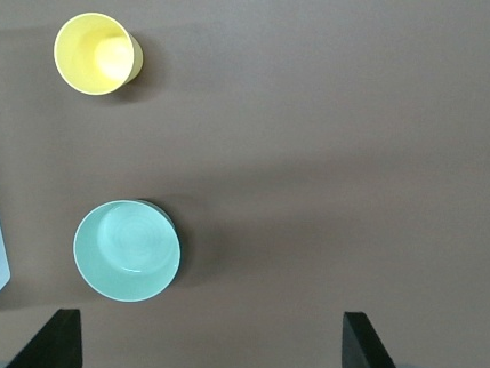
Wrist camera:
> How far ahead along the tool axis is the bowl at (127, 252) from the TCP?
Along the tool axis, the bowl at (127, 252) sits beyond the tool tip by 0.366 m.
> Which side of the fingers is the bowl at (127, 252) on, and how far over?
The off-center distance of the bowl at (127, 252) from the gripper centerline is 0.130 m left.
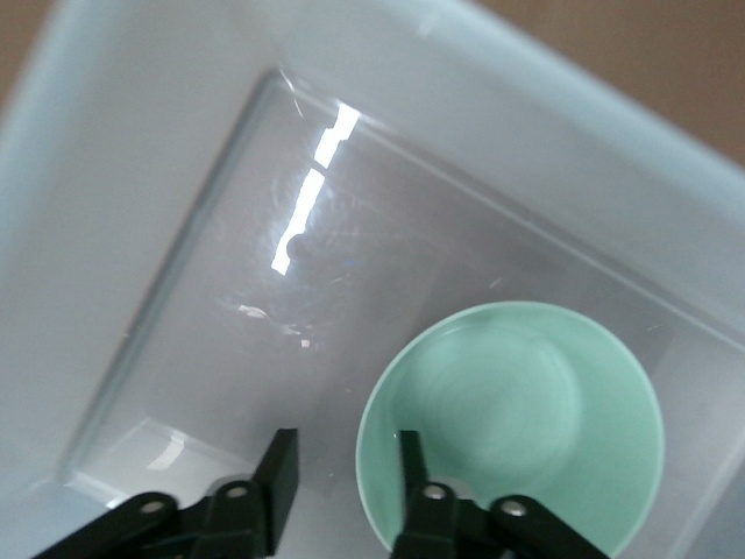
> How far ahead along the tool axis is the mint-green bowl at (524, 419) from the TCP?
Along the tool axis, the mint-green bowl at (524, 419) sits beyond the tool tip by 0.047 m.
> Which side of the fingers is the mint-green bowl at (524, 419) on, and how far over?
The off-center distance of the mint-green bowl at (524, 419) from the gripper centerline is 0.080 m right.
